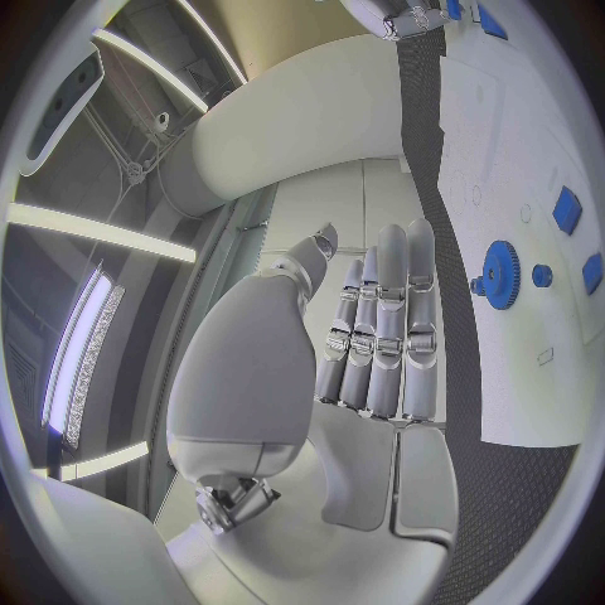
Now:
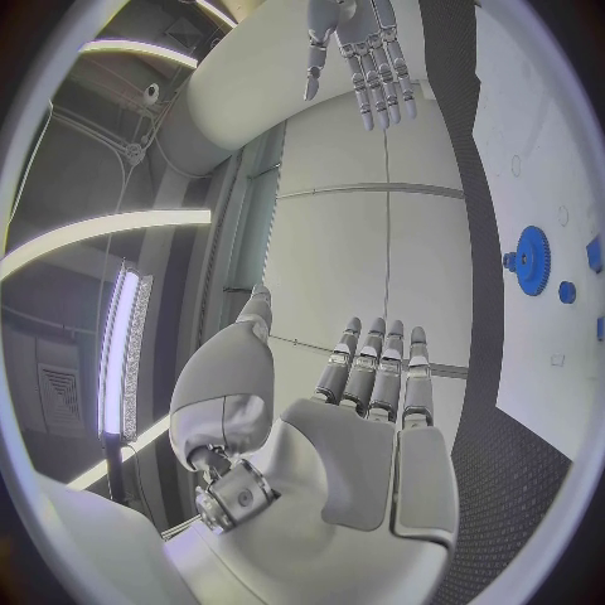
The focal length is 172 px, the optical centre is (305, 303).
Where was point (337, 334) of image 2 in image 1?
hidden
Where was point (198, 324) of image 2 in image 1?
[167, 362]
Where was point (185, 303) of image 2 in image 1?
[157, 337]
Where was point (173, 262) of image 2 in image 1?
[151, 292]
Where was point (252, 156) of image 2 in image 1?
[243, 210]
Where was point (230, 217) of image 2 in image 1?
[213, 263]
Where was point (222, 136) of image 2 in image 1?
[218, 183]
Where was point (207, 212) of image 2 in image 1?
[193, 252]
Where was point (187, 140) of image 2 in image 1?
[186, 177]
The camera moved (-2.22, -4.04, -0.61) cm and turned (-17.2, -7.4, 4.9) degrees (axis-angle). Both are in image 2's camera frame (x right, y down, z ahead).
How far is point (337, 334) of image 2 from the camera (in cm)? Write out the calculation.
In image 1: hidden, so can't triangulate
Depth by eye ≈ 102.4 cm
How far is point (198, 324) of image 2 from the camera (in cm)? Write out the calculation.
In image 1: (167, 362)
Lens distortion: too large to triangulate
Depth by eye ≈ 143.5 cm
